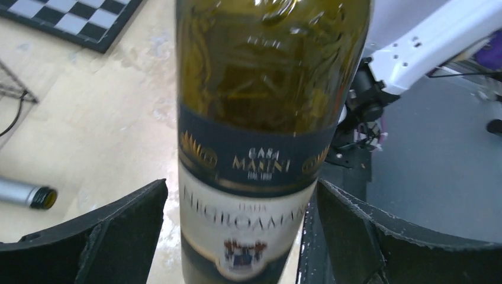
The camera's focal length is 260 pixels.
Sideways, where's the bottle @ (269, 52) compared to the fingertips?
0.5 in to the right.
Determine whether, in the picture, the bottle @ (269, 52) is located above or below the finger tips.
Above.
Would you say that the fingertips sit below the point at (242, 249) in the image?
No.
